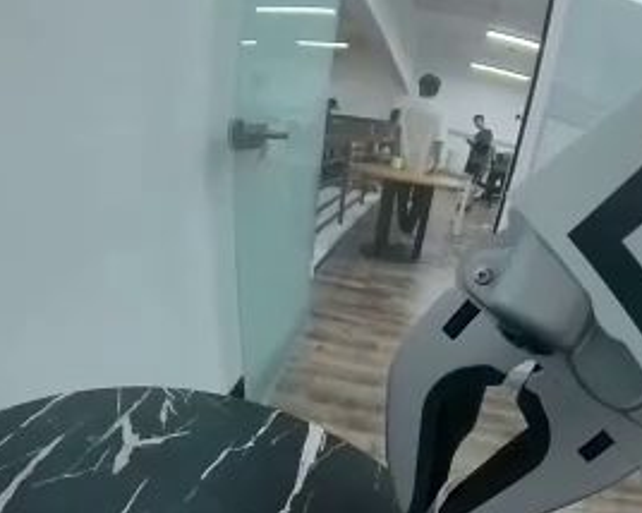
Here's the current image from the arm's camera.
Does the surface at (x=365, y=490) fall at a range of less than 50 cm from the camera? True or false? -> True.
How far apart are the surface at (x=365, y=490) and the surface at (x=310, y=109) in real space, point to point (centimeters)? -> ~135.5 cm.
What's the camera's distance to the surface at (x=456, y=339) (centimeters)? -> ~12.0 cm.
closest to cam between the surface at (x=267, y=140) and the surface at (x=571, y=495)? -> The surface at (x=571, y=495).
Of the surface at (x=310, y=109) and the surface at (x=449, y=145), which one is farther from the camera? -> The surface at (x=449, y=145).
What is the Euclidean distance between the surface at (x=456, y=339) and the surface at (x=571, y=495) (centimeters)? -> ~7.1 cm.
